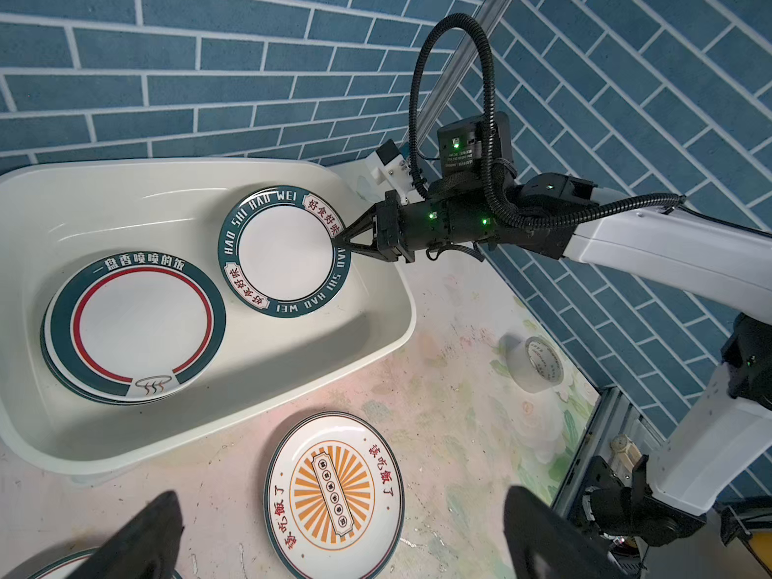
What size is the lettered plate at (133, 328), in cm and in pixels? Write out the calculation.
Real size: about 17.9 cm
Edges: (131, 251), (135, 402)
Apparent size = sqrt((135 - 131)^2 + (402 - 251)^2) = 151 px
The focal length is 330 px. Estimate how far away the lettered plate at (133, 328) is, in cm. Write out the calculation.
Depth = focal length * real size / apparent size = 330 * 17.9 / 151 = 39.1 cm
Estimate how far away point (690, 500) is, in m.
0.396
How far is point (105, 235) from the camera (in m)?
0.433
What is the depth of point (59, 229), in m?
0.400
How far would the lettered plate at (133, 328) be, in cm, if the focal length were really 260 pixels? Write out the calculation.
Depth = focal length * real size / apparent size = 260 * 17.9 / 151 = 30.8 cm
